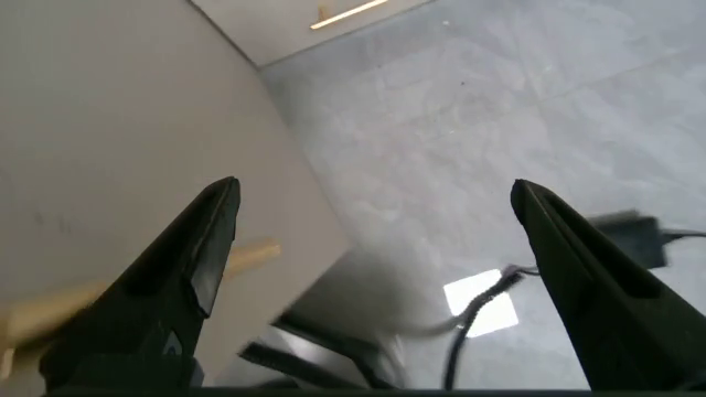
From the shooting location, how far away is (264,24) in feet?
1.87

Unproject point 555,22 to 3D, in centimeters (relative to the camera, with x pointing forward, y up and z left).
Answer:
(73.2, 36.0, -41.9)

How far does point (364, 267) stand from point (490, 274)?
0.826ft

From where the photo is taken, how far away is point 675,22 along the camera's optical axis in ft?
2.29

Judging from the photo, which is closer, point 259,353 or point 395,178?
point 259,353

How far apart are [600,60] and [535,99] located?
14.7 cm

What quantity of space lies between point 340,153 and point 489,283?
15.95 inches

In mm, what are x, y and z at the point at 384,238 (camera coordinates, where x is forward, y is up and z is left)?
(741, -84, -69)

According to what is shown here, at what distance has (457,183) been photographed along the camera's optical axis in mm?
728

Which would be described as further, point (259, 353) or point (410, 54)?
point (410, 54)

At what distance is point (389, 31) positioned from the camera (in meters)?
0.76

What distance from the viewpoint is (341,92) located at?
2.578 feet

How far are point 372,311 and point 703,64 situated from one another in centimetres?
79.7

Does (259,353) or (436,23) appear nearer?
(259,353)

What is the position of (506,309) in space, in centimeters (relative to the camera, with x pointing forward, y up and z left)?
(72.3, -22.4, -31.4)

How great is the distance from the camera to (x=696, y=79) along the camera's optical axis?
68.0cm

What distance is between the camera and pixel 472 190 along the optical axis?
72.3 cm

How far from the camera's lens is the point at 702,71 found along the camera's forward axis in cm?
68.2

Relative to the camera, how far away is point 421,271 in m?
0.72

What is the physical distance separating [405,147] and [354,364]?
0.43m

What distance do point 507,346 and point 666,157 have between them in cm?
46.8
